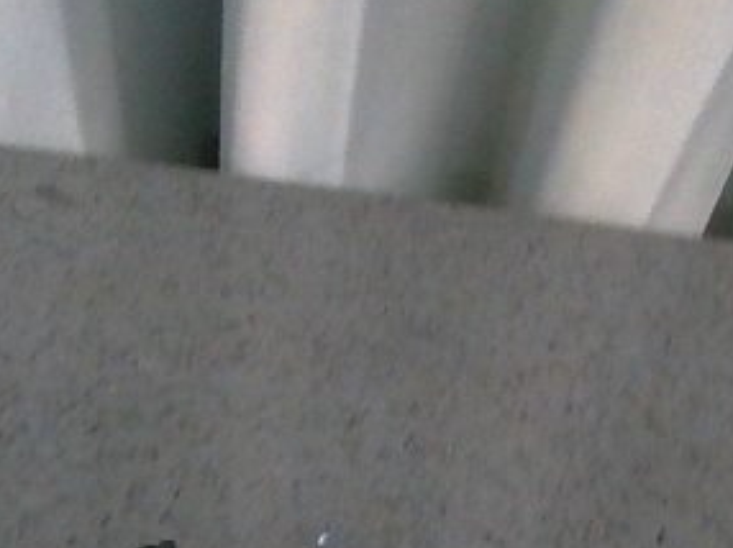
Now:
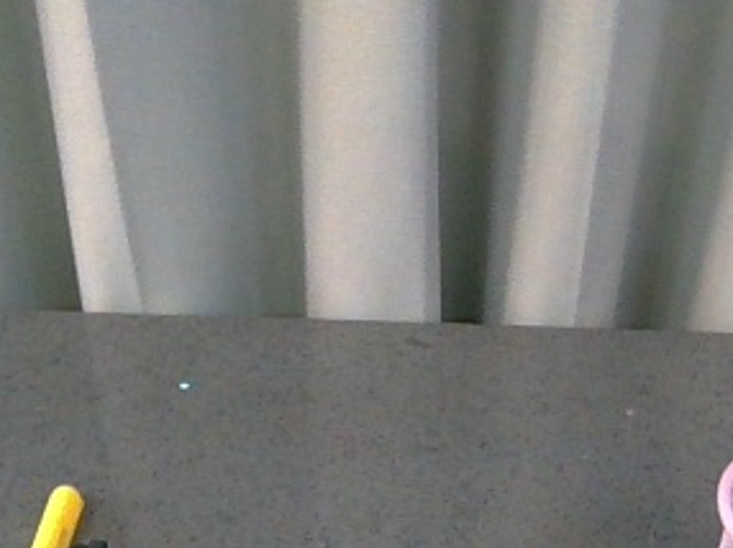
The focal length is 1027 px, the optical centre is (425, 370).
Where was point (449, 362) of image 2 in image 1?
[97, 240]
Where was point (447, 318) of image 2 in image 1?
[143, 149]
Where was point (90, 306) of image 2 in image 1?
out of view
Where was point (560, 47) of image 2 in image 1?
out of view
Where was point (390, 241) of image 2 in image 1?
[4, 8]
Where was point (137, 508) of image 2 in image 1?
out of view
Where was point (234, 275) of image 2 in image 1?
out of view
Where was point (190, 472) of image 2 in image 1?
out of view
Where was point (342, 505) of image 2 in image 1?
out of view
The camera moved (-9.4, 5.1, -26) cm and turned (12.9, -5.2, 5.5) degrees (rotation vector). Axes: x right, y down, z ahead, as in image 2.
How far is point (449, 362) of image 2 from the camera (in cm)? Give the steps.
In image 1: (97, 240)
Lens distortion: small
Corrected for the turn = (97, 240) rotated by (-12.9, 5.2, -5.5) degrees = (198, 499)
Parallax in x = 198 − 449 = -251 px
Pixels from centre = 198 − 425 = -227 px
Depth = (focal length × move right − pixels from centre × move ahead) / parallax = (1027 × (-9.4) − (-227) × (-26)) / (-251) = (-9653.8 − 5902) / (-251) = -15555.8 / (-251) = 62.0 cm
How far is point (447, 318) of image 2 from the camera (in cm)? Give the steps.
In image 1: (143, 149)
Lens distortion: small
Corrected for the turn = (143, 149) rotated by (-12.9, 5.2, -5.5) degrees = (238, 408)
Parallax in x = 238 − 447 = -209 px
Pixels from centre = 238 − 425 = -187 px
Depth = (focal length × move right − pixels from centre × move ahead) / parallax = (1027 × (-9.4) − (-187) × (-26)) / (-209) = (-9653.8 − 4862) / (-209) = -14515.8 / (-209) = 69.5 cm
